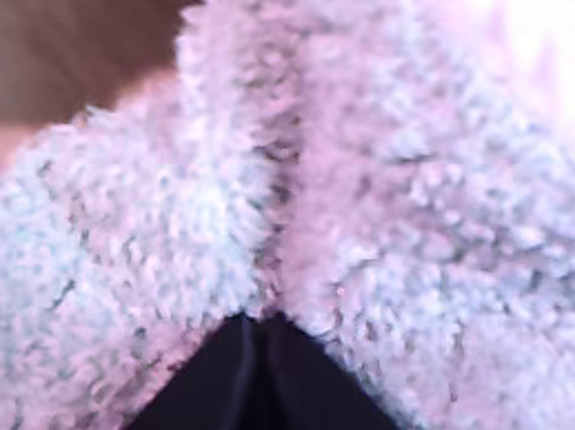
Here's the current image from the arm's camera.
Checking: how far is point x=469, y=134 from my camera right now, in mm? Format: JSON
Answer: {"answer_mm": 112}
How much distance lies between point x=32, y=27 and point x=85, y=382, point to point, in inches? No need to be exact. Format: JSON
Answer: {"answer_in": 3}
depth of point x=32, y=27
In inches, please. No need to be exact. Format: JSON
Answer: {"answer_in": 6}
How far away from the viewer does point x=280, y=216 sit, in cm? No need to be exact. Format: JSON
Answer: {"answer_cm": 12}
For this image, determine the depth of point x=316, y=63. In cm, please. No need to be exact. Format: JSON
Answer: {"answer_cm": 12}
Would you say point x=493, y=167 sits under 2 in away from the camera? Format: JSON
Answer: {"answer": false}
